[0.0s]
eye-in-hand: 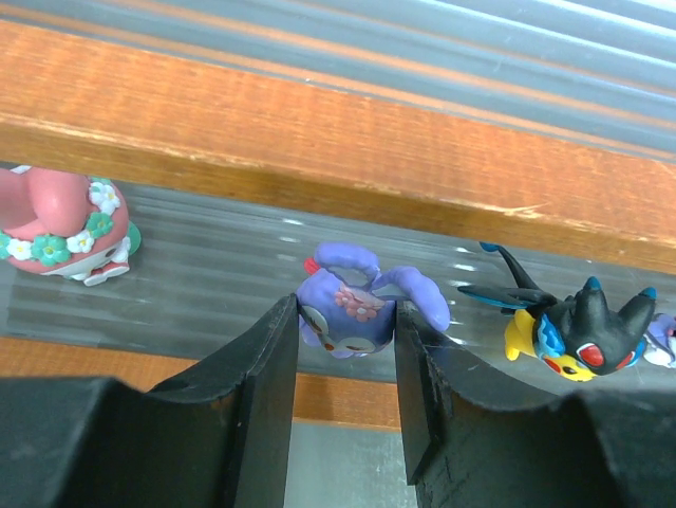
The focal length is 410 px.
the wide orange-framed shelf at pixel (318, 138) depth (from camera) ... 0.06m
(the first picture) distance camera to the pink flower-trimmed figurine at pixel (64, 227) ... 0.13m
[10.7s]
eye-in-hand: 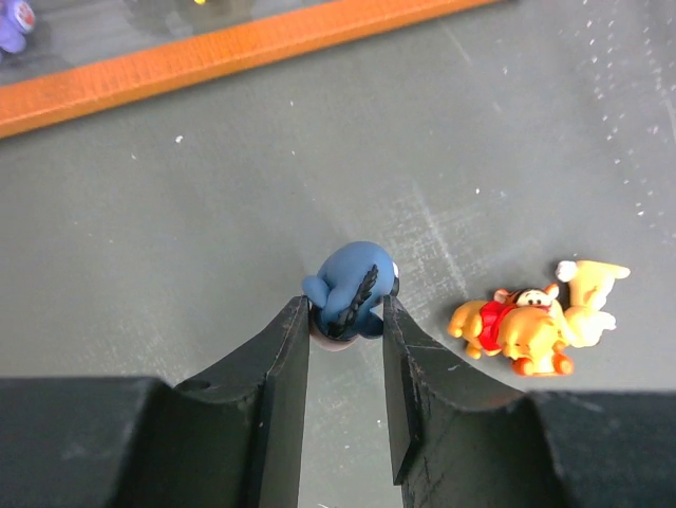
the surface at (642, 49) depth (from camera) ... 0.27m
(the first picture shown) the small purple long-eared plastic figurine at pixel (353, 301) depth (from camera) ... 0.13m
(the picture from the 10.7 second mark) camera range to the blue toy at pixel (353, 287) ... 0.14m
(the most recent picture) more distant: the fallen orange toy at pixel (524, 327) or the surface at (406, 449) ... the fallen orange toy at pixel (524, 327)
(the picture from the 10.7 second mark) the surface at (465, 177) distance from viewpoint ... 0.24m
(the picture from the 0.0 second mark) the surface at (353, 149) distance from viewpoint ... 0.06m
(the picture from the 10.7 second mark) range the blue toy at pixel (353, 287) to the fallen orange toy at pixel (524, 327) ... 0.10m
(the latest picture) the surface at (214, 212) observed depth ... 0.22m
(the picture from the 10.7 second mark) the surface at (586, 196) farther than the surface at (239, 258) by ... 0.04m
